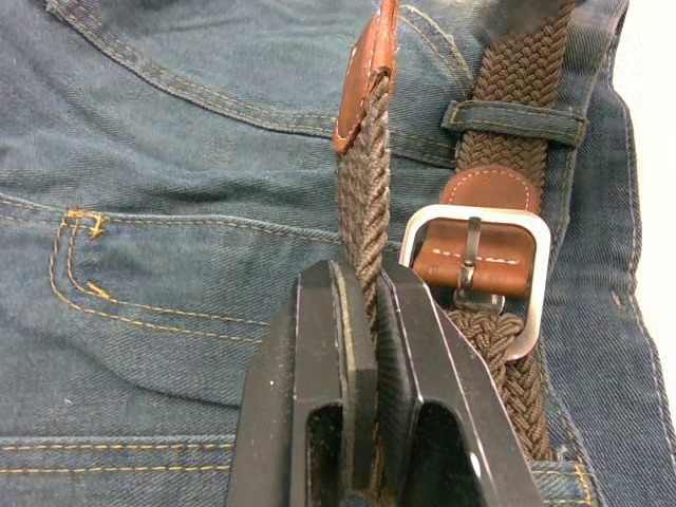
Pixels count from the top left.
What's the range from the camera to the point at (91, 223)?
approx. 15.5 cm
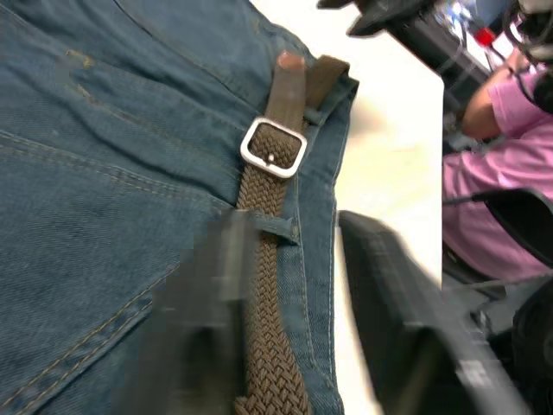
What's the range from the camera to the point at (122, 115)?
approx. 19.7 cm
